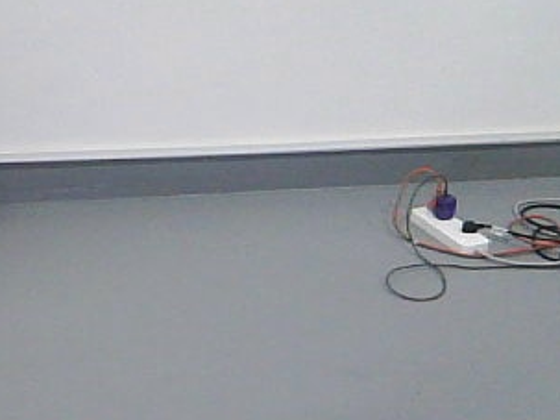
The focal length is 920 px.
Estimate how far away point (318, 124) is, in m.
2.36
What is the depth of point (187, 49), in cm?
219.0
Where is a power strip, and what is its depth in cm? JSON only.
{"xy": [450, 234], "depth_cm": 217.6}
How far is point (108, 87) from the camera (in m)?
2.22
